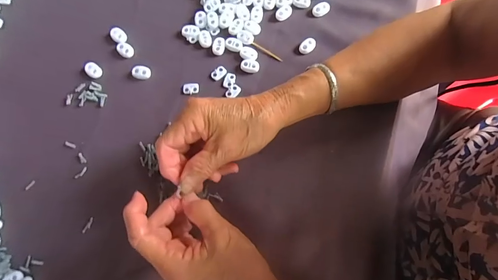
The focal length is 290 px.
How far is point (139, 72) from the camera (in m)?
0.36
